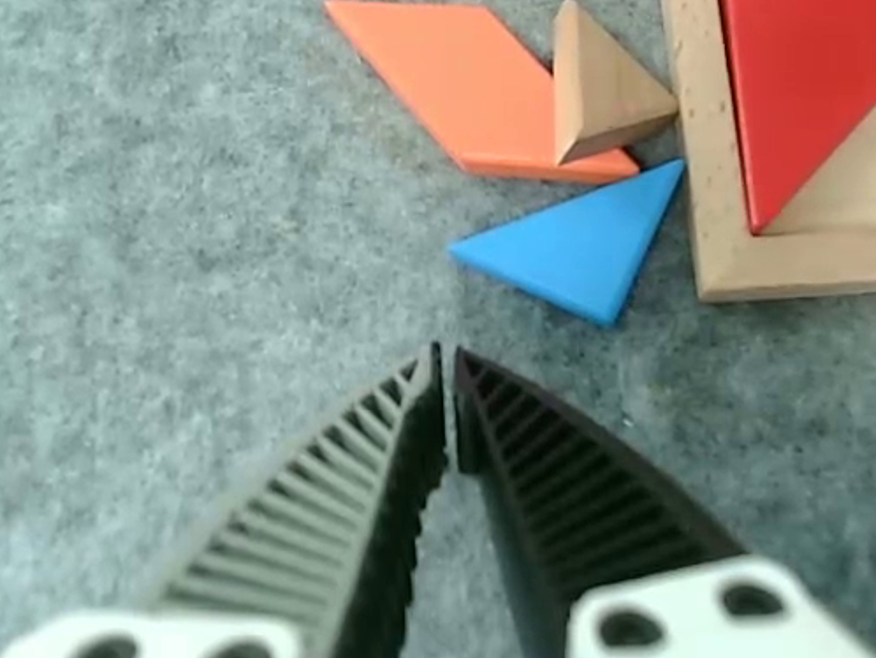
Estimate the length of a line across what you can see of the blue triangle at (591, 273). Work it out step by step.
True span ≈ 2.5 cm
Opposite edges: (565, 203), (611, 325)
Span in the image = √((611 − 565)² + (325 − 203)²) = 130 px
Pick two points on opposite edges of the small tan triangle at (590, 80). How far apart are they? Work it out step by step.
True span ≈ 2.0 cm
Opposite edges: (554, 82), (654, 79)
Span in the image = √((654 − 554)² + (82 − 79)²) = 100 px
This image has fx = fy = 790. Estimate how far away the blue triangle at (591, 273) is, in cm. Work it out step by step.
Distance from the camera = focal length × true span ÷ span in the image = 790 × 2.5 ÷ 130 = 15.2 cm
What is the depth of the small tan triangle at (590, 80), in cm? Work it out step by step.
Distance from the camera = focal length × true span ÷ span in the image = 790 × 2.0 ÷ 100 = 15.8 cm
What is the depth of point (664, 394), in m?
0.148
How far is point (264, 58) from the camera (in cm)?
17.4
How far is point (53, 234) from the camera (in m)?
0.168
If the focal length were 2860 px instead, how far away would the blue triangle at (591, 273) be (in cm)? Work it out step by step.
Distance from the camera = focal length × true span ÷ span in the image = 2860 × 2.5 ÷ 130 = 55.0 cm
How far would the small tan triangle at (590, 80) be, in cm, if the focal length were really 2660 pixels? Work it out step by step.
Distance from the camera = focal length × true span ÷ span in the image = 2660 × 2.0 ÷ 100 = 53.2 cm
